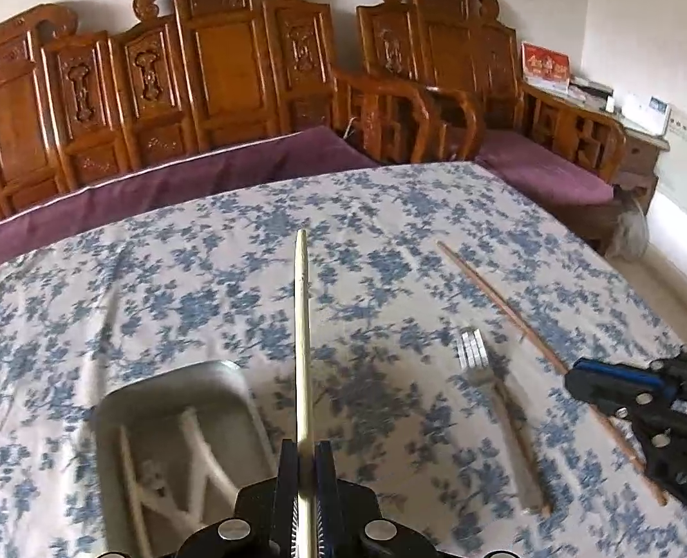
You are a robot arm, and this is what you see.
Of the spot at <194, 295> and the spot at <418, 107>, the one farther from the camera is the spot at <418, 107>.
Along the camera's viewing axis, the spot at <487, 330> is 396 mm out.
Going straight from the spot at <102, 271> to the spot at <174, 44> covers 909 mm.
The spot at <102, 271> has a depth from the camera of 471 mm.
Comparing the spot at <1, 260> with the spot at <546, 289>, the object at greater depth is the spot at <1, 260>.
